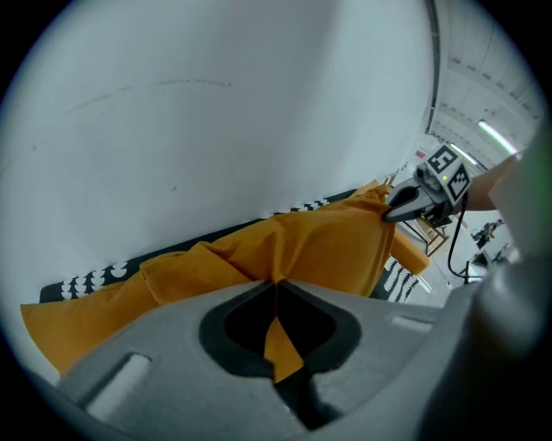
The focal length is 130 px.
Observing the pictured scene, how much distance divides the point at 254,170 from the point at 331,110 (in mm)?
274

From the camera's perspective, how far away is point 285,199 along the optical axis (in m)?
0.392

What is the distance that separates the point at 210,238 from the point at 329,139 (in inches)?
17.15

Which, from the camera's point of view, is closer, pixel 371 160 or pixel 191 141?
pixel 191 141

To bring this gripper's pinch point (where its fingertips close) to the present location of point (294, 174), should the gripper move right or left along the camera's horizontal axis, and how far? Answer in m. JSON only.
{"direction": "right", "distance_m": 0.043}

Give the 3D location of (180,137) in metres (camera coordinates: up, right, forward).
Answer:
(0.129, -0.149, 0.156)

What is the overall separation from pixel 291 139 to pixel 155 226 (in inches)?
13.81

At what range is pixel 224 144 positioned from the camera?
20.5 cm

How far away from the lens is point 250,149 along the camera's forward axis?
0.788 feet

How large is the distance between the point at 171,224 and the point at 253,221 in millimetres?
202

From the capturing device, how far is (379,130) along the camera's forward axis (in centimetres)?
48.0

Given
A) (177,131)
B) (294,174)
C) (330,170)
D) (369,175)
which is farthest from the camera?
(369,175)

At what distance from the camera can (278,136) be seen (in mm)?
254

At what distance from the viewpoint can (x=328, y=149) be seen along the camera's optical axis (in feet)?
1.196

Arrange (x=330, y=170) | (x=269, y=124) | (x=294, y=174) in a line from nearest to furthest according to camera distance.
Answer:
(x=269, y=124) → (x=294, y=174) → (x=330, y=170)

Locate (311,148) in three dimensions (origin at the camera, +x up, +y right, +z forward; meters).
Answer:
(0.198, 0.098, 0.328)

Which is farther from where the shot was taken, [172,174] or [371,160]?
[371,160]

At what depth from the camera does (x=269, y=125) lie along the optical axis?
22.7cm

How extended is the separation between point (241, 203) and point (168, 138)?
0.654 feet

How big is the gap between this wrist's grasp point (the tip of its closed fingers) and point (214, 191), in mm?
224

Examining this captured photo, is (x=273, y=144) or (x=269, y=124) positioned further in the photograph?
(x=273, y=144)

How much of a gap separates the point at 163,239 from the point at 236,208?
0.182 metres

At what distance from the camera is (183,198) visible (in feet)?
0.709

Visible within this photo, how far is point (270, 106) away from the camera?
20.1 centimetres

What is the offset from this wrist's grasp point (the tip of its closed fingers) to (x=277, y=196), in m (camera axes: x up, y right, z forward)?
(0.119, -0.005, 0.256)

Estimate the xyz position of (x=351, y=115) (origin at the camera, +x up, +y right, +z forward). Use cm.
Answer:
(34.3, 24.6, 32.4)
